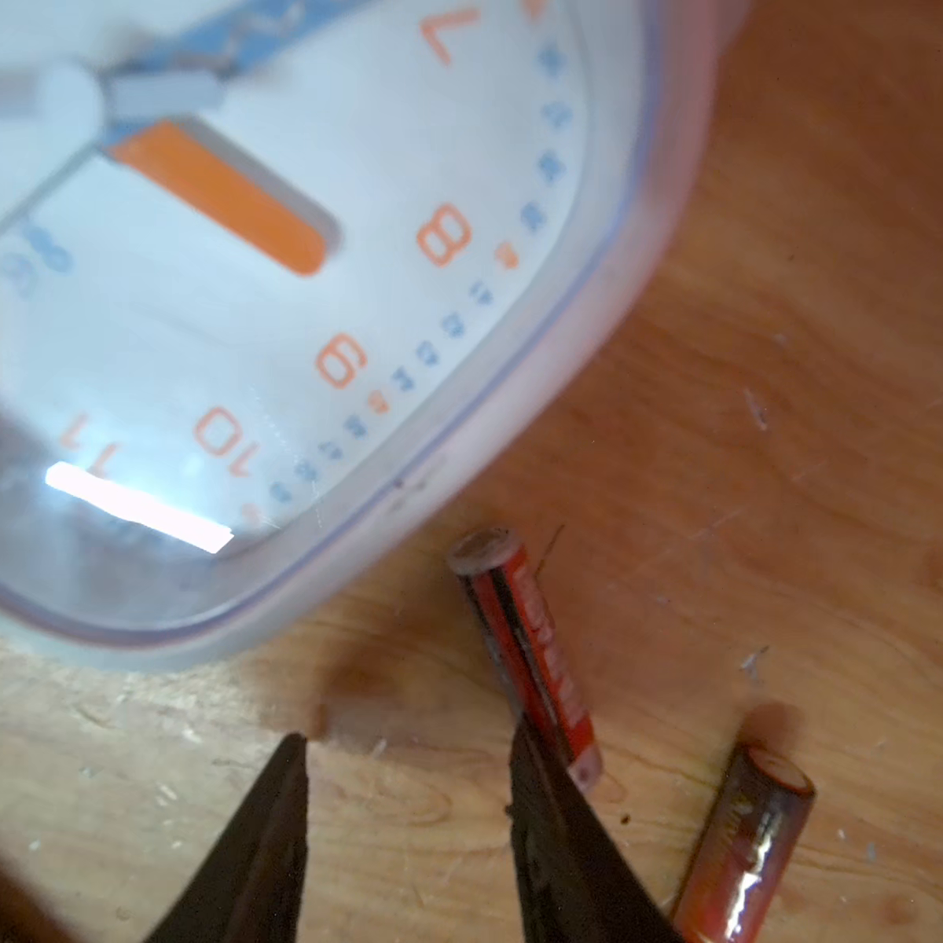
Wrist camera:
**Question:** Given the alarm, is the battery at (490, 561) left or right of it in the image?
**Answer:** Right

**Question:** i need to know: does the alarm go farther from the camera or closer to the camera when it's moved to the battery?
**Answer:** Farther

**Question:** With respect to the battery, does the alarm appear down or up in the frame?
**Answer:** Up

